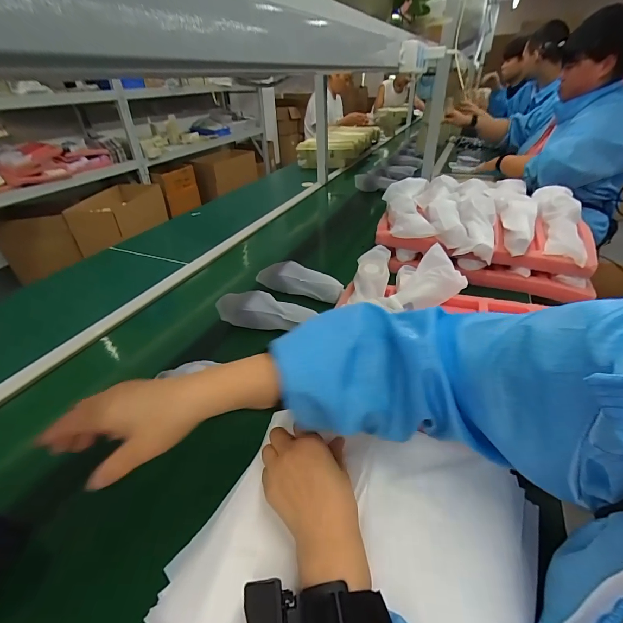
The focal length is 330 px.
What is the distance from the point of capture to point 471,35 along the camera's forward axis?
3.797ft

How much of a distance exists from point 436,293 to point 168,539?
1.561 feet

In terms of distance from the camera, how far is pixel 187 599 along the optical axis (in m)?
0.281

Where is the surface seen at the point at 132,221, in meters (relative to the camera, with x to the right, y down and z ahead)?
(-1.128, -0.570, 2.081)

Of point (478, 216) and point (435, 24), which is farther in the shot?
point (435, 24)

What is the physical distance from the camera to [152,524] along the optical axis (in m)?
0.345

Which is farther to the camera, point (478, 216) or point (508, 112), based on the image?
point (508, 112)

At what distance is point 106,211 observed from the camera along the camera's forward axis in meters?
1.816

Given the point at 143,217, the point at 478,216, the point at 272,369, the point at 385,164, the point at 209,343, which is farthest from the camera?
the point at 143,217

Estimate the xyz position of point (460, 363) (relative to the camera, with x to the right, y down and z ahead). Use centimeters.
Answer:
(12.4, 4.4, 27.6)

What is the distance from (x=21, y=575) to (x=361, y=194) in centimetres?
127.4

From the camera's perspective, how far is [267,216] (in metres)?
1.056

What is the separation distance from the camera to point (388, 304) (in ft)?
1.748

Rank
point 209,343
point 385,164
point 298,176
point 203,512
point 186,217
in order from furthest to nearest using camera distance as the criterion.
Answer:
point 298,176
point 385,164
point 186,217
point 209,343
point 203,512

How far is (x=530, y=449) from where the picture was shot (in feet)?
0.866

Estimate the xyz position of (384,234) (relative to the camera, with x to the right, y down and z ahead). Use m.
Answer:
(0.158, -0.167, 0.713)

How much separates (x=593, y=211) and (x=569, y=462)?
4.290 feet

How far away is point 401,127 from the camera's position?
225.7cm

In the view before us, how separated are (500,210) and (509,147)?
2.926 feet

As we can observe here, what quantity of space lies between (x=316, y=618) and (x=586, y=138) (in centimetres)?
134.6

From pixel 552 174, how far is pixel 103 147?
2.211m

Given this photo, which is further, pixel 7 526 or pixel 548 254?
pixel 548 254

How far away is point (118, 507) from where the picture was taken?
0.356 metres
